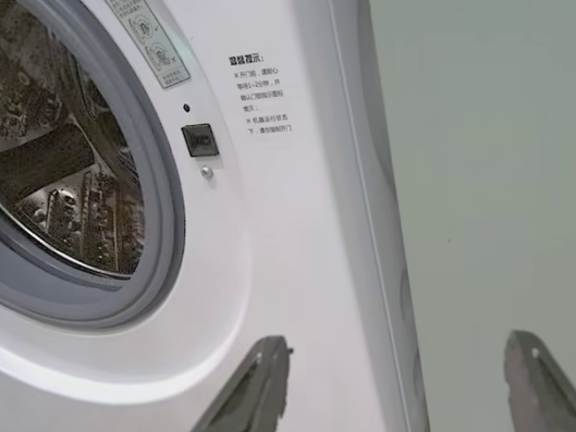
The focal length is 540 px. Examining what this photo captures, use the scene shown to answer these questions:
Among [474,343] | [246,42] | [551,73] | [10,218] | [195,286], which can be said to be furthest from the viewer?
[10,218]

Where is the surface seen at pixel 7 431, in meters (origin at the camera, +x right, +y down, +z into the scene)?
(-0.339, 0.265, 0.689)

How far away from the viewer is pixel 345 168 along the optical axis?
34.6cm

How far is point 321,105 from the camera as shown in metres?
0.327

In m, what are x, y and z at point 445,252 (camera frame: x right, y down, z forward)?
(0.105, 0.025, 0.341)

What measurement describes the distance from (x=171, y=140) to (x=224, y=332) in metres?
0.168

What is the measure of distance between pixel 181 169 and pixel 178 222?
2.00 inches

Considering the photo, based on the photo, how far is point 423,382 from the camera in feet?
1.432

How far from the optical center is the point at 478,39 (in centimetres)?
27.8

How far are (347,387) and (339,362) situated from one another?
2.7cm

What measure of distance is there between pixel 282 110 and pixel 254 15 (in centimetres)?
5.4

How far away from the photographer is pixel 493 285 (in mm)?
337

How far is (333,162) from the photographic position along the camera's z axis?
1.121ft

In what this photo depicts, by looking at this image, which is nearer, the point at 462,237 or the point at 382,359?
the point at 462,237

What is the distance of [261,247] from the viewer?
15.39 inches

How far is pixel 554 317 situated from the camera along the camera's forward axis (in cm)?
33.0

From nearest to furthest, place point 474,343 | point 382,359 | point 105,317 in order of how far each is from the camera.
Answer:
1. point 474,343
2. point 382,359
3. point 105,317

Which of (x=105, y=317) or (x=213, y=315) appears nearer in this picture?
(x=213, y=315)

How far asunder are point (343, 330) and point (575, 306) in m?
0.169

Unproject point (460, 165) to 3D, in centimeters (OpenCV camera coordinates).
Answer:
(10.4, -3.0, 31.1)

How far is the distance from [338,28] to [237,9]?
0.057 metres

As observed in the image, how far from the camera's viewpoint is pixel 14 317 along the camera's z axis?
23.23 inches

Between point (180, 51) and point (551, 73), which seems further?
point (180, 51)
